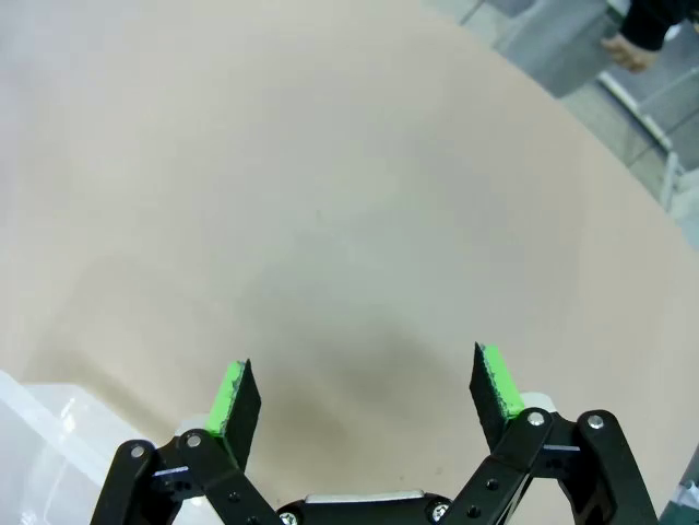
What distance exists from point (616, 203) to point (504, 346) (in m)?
0.165

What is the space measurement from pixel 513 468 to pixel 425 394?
17.2cm

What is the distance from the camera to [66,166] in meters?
0.233

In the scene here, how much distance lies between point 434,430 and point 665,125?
209.3cm

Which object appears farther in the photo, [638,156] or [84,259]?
[638,156]

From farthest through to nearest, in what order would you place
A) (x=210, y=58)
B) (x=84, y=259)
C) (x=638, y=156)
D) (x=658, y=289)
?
(x=638, y=156), (x=658, y=289), (x=210, y=58), (x=84, y=259)

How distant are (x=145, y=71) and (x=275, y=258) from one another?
0.179 metres

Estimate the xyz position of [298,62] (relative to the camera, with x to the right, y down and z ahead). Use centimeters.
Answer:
(-3.8, -15.1, 26.1)

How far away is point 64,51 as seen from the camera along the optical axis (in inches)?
9.45

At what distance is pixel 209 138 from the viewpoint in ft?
0.813

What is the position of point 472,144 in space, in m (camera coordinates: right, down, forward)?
(0.089, -0.091, 0.271)

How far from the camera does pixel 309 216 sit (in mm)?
251

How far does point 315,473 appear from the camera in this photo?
23.5 centimetres

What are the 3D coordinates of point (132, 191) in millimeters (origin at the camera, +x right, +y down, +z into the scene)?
(-147, -53, 238)

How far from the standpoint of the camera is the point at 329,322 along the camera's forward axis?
24.6cm

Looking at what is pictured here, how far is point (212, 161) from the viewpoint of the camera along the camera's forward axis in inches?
9.71

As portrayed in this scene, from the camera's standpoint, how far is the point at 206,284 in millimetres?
239

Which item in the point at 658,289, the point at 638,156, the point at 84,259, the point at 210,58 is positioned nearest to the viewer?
the point at 84,259

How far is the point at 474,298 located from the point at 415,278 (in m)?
0.044

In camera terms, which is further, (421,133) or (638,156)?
(638,156)

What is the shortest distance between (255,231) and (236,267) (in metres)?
0.026

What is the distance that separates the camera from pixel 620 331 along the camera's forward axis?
272 mm

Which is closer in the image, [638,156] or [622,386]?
[622,386]
